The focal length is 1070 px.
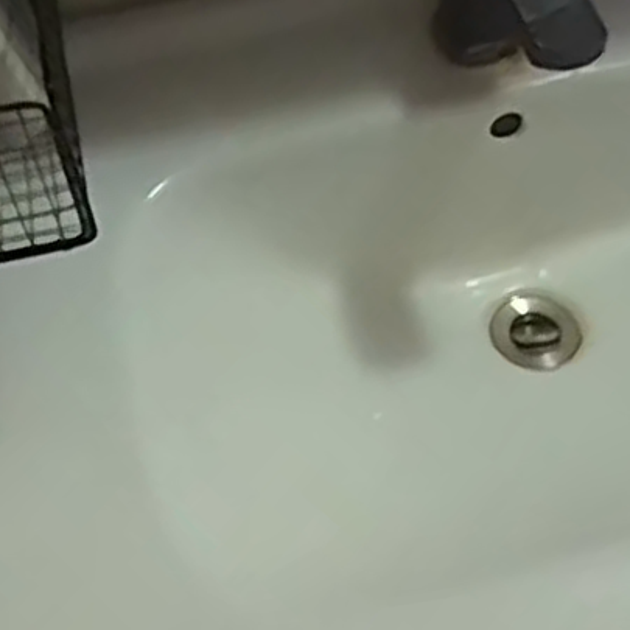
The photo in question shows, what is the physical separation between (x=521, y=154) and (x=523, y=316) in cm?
10.9

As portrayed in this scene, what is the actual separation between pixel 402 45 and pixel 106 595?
0.368 meters

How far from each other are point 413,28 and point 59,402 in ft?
1.063

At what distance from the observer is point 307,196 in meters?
0.663

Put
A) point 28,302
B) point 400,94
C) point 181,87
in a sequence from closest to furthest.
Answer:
point 28,302, point 400,94, point 181,87

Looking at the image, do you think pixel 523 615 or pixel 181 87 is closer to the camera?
pixel 523 615

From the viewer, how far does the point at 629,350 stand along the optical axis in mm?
727

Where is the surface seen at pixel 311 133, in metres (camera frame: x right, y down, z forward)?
(-0.002, -0.111, 0.649)

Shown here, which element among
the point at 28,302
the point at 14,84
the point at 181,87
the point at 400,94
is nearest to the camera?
the point at 14,84

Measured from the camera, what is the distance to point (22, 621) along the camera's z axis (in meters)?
0.508

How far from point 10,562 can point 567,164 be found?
0.408 m

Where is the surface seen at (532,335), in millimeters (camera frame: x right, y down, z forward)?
(147, 14, 717)

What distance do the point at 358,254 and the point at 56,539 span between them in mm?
270

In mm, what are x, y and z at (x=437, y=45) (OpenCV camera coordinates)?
(79, -173, 675)

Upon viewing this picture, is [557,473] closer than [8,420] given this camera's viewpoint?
No

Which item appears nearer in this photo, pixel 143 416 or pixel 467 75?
pixel 143 416

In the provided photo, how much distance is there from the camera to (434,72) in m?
0.663

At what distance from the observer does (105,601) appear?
50.9cm

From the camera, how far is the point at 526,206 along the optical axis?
70.0 centimetres

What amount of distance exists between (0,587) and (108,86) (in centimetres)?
39.9

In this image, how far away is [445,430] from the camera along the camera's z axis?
690mm

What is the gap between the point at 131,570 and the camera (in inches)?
20.09

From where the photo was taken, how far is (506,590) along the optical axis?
53.2 centimetres
